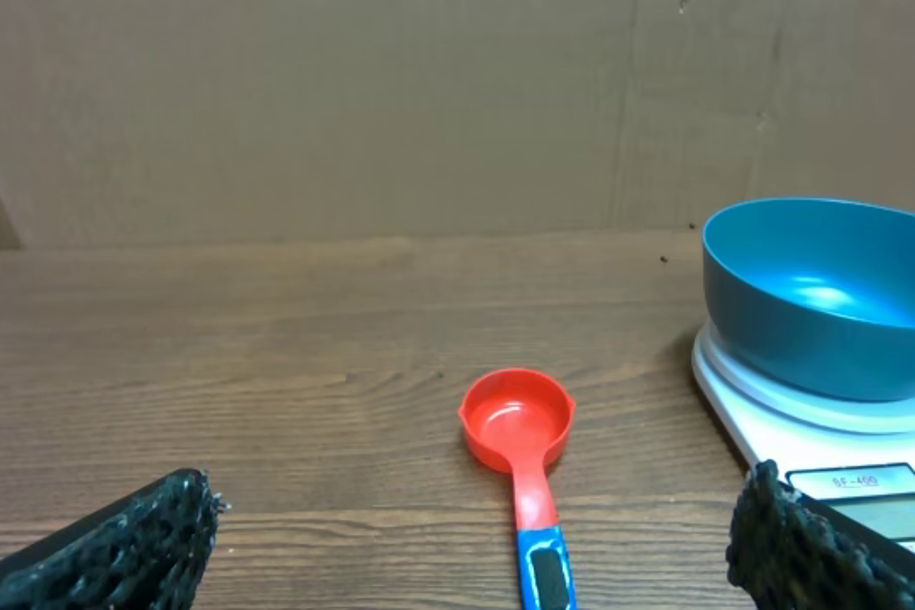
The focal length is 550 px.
### Turning the picture 90 degrees anticlockwise into portrait, which half would hold the blue bowl at (866,297), the top or bottom?
Top.

### Would turning the camera right reduce the error in centring the white scale at (909,463)?
Yes.

